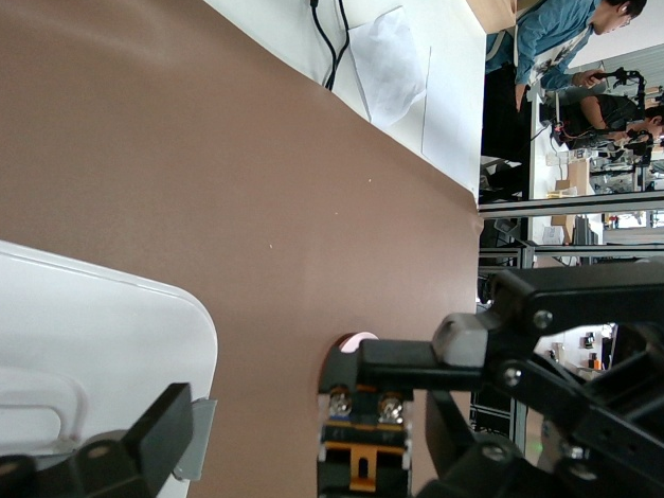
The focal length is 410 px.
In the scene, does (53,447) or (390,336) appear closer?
(53,447)

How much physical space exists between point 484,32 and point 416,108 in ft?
2.05

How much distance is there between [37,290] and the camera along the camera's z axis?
10.26 inches

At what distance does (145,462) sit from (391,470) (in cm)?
7.8

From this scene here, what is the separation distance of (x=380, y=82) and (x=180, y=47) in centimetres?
46.2

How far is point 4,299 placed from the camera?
247mm

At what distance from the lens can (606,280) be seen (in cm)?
14.2

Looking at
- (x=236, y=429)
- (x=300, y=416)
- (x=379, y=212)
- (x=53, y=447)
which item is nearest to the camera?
(x=53, y=447)

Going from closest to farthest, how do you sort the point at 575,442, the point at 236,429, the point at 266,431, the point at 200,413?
the point at 575,442
the point at 200,413
the point at 236,429
the point at 266,431

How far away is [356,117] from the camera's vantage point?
2.565ft

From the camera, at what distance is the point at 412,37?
0.94m

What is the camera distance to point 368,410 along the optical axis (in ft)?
0.46

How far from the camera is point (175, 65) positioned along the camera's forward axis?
1.624 ft

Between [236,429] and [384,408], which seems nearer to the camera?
[384,408]

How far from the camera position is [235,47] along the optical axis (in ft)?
1.85

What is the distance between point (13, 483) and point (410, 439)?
0.363ft

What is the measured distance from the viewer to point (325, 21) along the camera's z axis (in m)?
0.72

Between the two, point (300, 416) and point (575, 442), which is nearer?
point (575, 442)

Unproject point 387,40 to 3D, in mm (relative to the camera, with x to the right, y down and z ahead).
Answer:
(116, -439, 866)

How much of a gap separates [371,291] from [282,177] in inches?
12.17

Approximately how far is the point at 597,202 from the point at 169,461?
3.869 ft

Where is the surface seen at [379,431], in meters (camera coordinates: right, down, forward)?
(0.016, 0.062, 0.139)

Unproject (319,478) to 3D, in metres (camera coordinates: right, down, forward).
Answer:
(-0.004, 0.080, 0.142)
